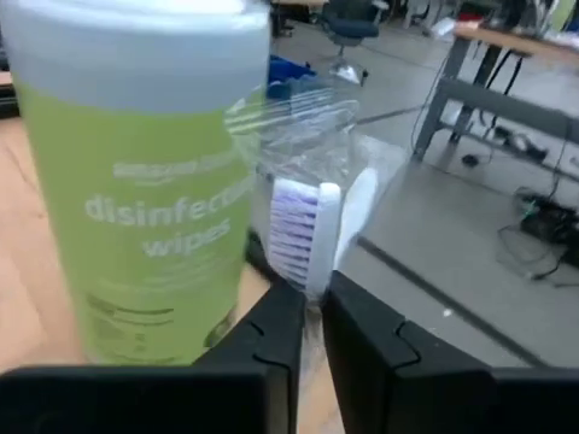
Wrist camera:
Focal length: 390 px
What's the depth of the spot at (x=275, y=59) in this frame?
It's about 323 centimeters away.
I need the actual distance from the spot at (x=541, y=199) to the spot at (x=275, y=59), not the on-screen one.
I'd say 219 centimeters.
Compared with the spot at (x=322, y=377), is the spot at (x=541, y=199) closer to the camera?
no
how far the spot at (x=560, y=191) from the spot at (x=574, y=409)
It's about 275 centimeters.
